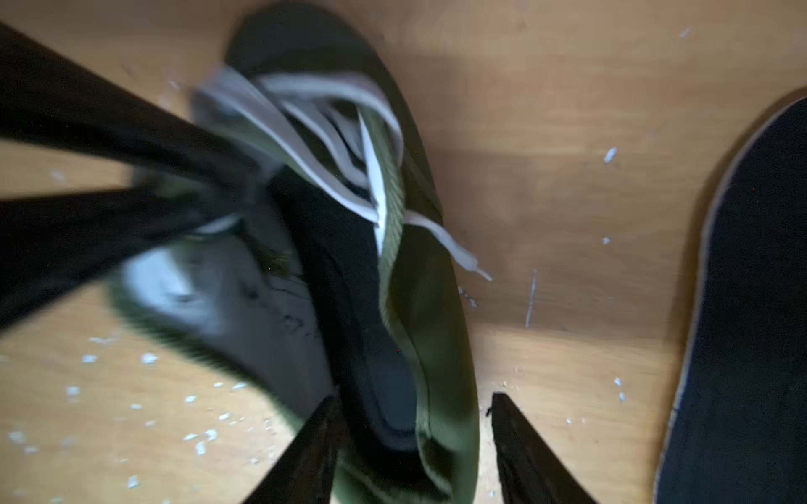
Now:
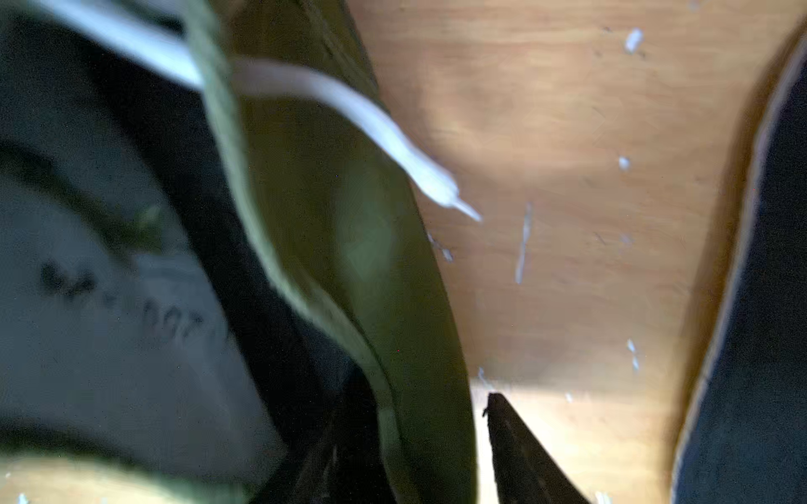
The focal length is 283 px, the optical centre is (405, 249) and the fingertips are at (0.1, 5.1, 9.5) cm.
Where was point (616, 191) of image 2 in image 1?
[601, 260]
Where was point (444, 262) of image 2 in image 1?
[471, 309]
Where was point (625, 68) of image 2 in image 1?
[604, 174]
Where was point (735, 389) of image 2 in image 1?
[700, 421]
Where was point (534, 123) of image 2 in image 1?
[539, 212]
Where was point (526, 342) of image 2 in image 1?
[533, 373]
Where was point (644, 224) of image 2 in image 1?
[622, 287]
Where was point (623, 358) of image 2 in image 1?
[612, 393]
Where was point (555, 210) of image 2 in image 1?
[554, 274]
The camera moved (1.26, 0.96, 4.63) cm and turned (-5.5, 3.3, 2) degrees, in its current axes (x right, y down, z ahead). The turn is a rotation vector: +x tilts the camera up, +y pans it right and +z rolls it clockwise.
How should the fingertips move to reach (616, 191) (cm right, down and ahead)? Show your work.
In image 1: (601, 260)
Lens distortion: small
Corrected for the turn = (601, 260) rotated by (5.5, -3.3, -2) degrees = (578, 227)
Parallax in x = 578 - 616 = -38 px
Pixels from centre = 578 - 405 = 173 px
Depth = (focal length * move right - pixels from centre * move ahead) / parallax = (283 * 1.26 - 173 * 4.63) / (-38) = (356.58 - 800.99) / (-38) = -444.41 / (-38) = 11.7 cm
Right of the camera: about 8.7 cm
Down from the camera: about -2.2 cm
From the fingertips = (right, down, depth) - fingertips = (8.7, -2.2, 11.7) - (0.1, 5.1, 9.5) = (8.6, -7.3, 2.2) cm
If I closed now, would that point be between the fingertips? no
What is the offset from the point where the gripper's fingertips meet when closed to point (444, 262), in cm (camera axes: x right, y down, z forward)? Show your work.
In image 1: (471, 309)
Lens distortion: small, but non-square pixels can throw off triangulation
Depth by eye: about 12.3 cm
Right of the camera = (x - centre x) * depth / focal length = (444 - 405) * 12.3 / 283 = 1.7 cm
Down from the camera = (y - centre y) * depth / focal length = (262 - 249) * 12.3 / 283 = 0.6 cm
From the fingertips = (right, down, depth) - fingertips = (1.7, 0.6, 12.3) - (0.1, 5.1, 9.5) = (1.6, -4.5, 2.8) cm
If I closed now, would that point be between the fingertips? no
